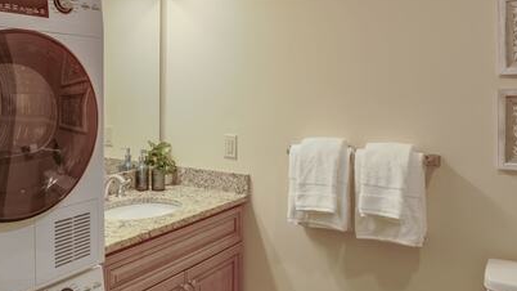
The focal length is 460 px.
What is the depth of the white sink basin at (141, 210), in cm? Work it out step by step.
Opposite edges: (105, 215), (178, 206)
Actual size ~ 36.9 cm
Size in the image = sqrt((178 - 105)**2 + (215 - 206)**2) = 74 px
Depth = focal length * actual size / size in the image = 460 * 36.9 / 74 = 229.4 cm
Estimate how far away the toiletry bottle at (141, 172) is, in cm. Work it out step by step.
Opposite edges: (142, 149), (142, 191)
Actual size ~ 23.1 cm
Size in the image = 191 - 149 = 42 px
Depth = focal length * actual size / size in the image = 460 * 23.1 / 42 = 253.0 cm
